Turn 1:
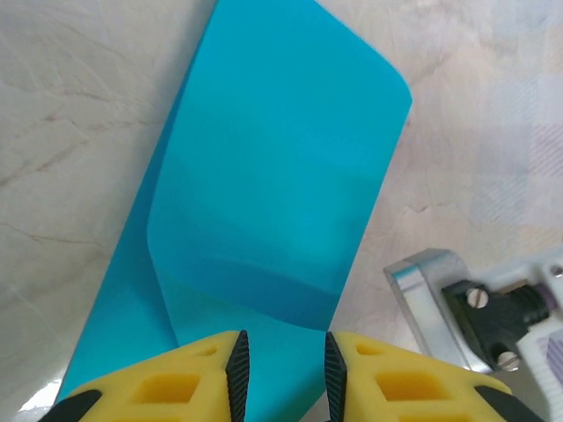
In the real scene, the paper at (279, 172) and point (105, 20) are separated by 73 mm, point to point.
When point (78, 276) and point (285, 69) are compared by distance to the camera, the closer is point (78, 276).
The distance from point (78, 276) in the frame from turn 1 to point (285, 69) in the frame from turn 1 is 98 mm.
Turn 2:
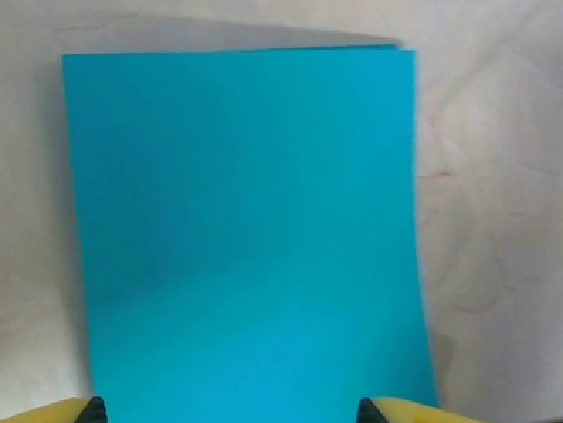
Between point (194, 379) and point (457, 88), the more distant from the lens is point (457, 88).
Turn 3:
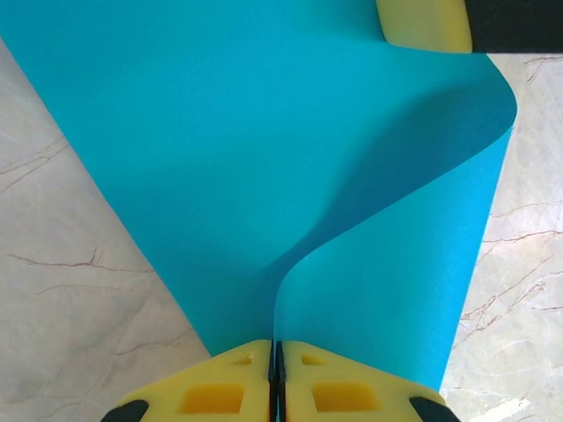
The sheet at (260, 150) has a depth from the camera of 90 mm.
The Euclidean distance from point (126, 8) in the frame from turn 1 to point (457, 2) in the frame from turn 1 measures 220 mm.
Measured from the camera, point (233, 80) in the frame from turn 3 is 87 mm away.
